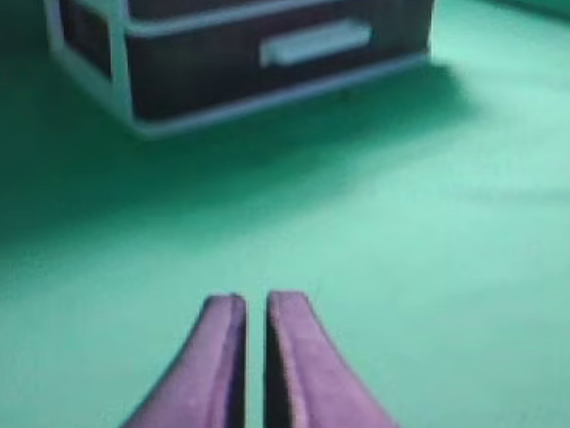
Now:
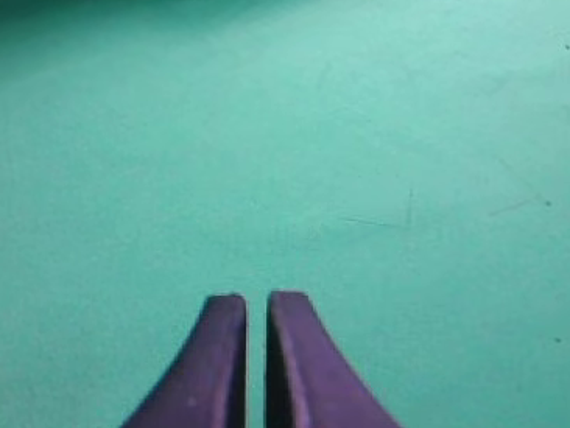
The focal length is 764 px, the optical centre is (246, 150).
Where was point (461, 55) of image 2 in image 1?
[442, 268]
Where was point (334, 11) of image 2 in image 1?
[327, 224]
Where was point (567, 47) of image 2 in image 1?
[537, 260]
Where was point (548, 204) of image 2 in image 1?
[525, 419]
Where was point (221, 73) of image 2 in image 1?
[227, 286]
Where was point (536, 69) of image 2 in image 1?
[510, 282]
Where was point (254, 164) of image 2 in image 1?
hidden
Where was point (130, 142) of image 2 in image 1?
[144, 356]
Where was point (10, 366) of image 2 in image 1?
out of view
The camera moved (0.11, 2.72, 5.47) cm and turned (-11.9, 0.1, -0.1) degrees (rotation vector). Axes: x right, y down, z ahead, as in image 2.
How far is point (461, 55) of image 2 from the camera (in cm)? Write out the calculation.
In image 1: (442, 268)
Lens distortion: small
Without the rotation = (442, 268) rotated by (11.9, -0.1, 0.1) degrees = (438, 109)
Shift in y = 109 - 55 = 54 px
Pixels from centre = 109 - 150 = -41 px
Depth = (focal length * move down - pixels from centre * move ahead) / shift = (764 * 2.72 - (-41) * 5.47) / 54 = (2078.08 - (-224.27)) / 54 = 2302.35 / 54 = 42.6 cm
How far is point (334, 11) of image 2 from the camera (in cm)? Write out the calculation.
In image 1: (327, 224)
Lens distortion: small
Without the rotation = (327, 224) rotated by (11.9, -0.1, 0.1) degrees = (326, 65)
Shift in y = 65 - 11 = 54 px
Pixels from centre = 65 - 150 = -85 px
Depth = (focal length * move down - pixels from centre * move ahead) / shift = (764 * 2.72 - (-85) * 5.47) / 54 = (2078.08 - (-464.95)) / 54 = 2543.03 / 54 = 47.1 cm
